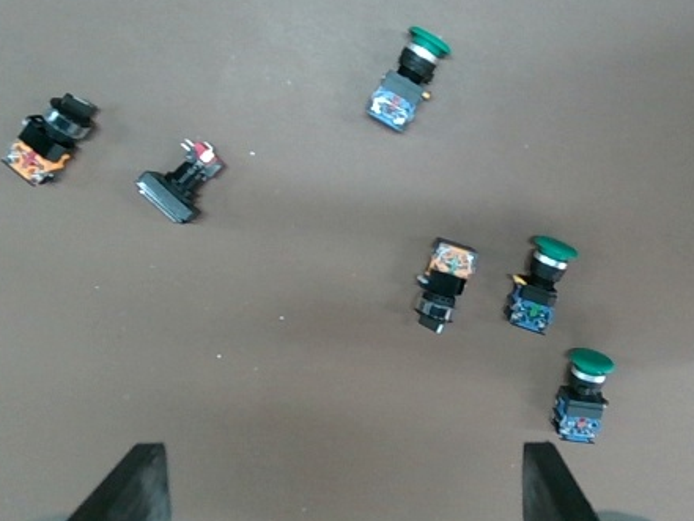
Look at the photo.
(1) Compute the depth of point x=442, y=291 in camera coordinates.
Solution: 20.2 in
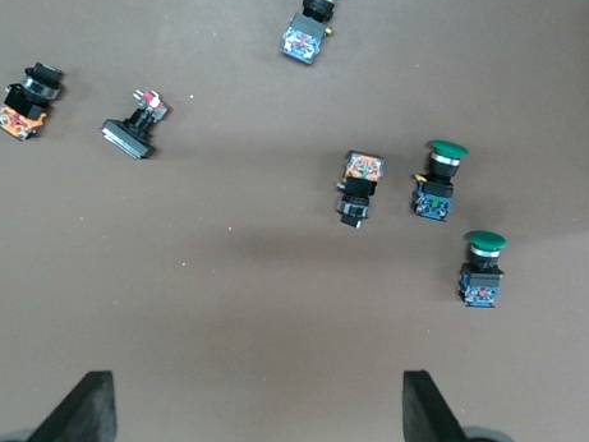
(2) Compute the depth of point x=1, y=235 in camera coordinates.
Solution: 21.5 in
